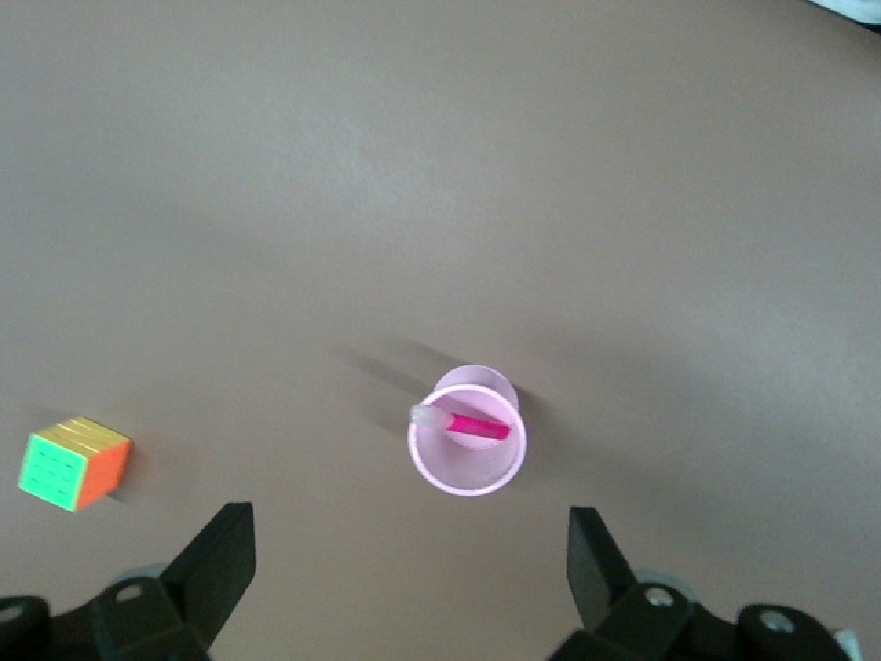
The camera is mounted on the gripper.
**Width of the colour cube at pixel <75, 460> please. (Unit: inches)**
~3.6 in

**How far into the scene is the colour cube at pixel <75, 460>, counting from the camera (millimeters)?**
~497 mm

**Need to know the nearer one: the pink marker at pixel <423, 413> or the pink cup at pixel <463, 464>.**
The pink marker

